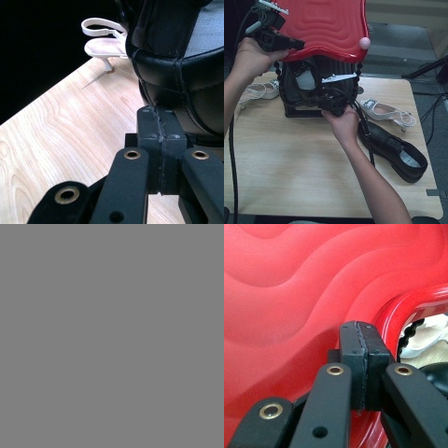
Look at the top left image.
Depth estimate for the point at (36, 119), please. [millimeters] Its depth is about 423 millimeters.
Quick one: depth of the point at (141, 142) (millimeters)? The depth is 81 millimeters.
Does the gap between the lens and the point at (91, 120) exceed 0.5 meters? nope
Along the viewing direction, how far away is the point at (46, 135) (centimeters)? Depth: 38 centimeters.
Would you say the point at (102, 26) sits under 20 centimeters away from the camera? nope
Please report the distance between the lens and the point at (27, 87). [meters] The camera is 1.03 meters from the point at (27, 87).
